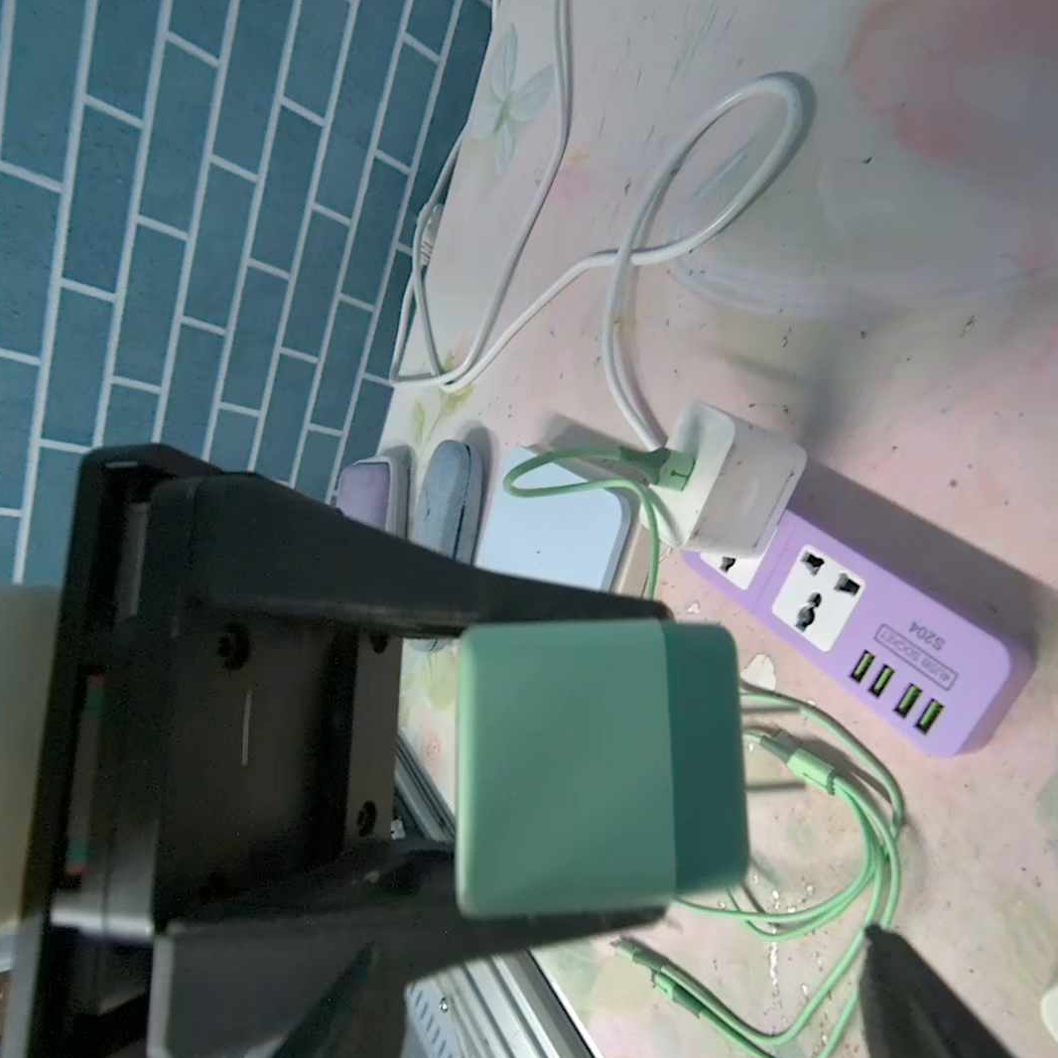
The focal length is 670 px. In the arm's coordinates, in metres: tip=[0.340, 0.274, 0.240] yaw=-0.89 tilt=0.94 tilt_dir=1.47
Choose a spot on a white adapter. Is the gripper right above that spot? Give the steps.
White adapter: pixel (730, 475)
Where the gripper would land: (1031, 792)
Error right in the image: about -0.080 m
Error up in the image: about 0.115 m
Image right, in the arm's axes = (cos(yaw), sin(yaw)) = (cos(-0.89), sin(-0.89)) = (0.629, -0.777)
Image up, in the arm's axes = (-sin(yaw), cos(yaw)) = (0.777, 0.629)
Move = error right * image right + error up * image up = -0.080 * (0.629, -0.777) + 0.115 * (0.777, 0.629) = (0.039, 0.134) m
Target = tip + move = (0.340, 0.274) + (0.039, 0.134) = (0.379, 0.408) m
Distance to move = sqrt(0.039^2 + 0.134^2) = 0.140 m
Lined up (within 0.02 m)? 0.140 >= 0.02, so no
